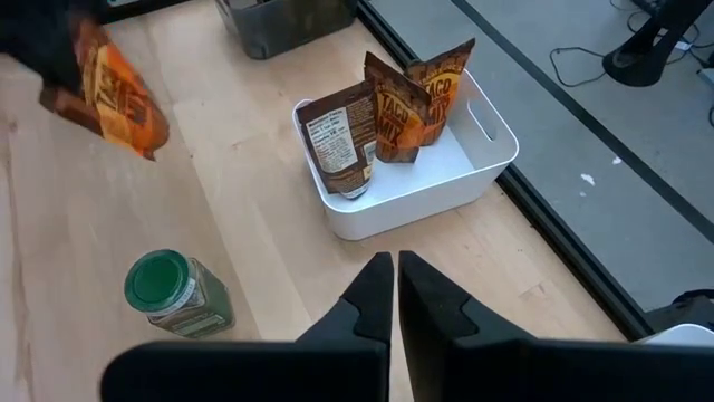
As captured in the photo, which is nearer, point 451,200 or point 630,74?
point 451,200

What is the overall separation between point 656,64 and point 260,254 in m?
2.076

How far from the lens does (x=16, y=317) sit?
0.337 metres

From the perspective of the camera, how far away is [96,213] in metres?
0.391

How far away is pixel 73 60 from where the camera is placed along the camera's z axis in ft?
0.753

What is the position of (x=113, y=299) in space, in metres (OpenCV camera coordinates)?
(-0.238, 0.095, 0.346)

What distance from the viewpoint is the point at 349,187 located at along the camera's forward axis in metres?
0.390

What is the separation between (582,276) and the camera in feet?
1.177

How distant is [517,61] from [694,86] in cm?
82.6

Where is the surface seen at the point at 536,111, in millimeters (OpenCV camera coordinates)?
(792, -403, 1616)

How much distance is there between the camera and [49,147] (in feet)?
1.417

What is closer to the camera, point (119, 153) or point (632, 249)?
point (119, 153)

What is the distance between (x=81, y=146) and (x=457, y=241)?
455 millimetres

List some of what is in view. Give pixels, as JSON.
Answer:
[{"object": "white tray", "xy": [491, 158]}, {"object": "packet", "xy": [113, 89]}]

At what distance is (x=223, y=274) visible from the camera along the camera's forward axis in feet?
1.185

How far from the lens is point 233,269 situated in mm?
363

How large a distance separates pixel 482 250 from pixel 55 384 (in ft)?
1.350

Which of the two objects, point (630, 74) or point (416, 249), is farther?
point (630, 74)
